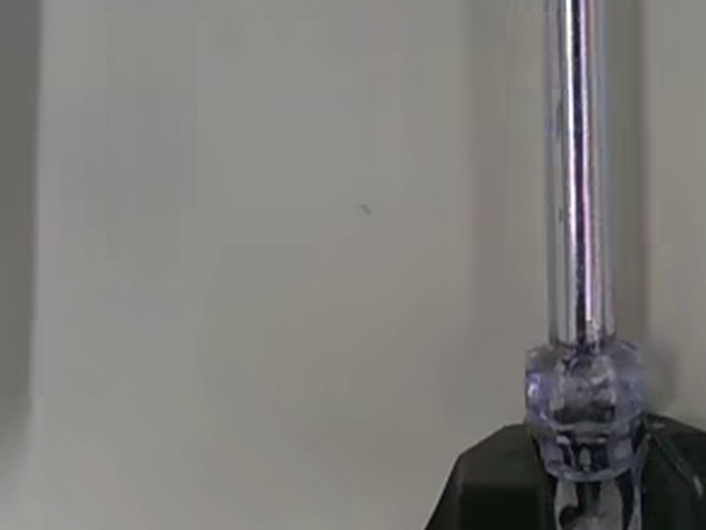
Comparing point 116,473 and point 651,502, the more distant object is point 116,473.
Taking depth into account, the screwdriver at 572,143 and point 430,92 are 0.6 in apart.
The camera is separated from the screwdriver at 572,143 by 3.5 in.
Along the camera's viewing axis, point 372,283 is 4.0 in out.
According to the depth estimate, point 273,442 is 4.3 in from the camera.
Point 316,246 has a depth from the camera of 4.0 in.
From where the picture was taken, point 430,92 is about 3.8 in away.
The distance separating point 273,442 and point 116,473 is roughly 0.8 in.
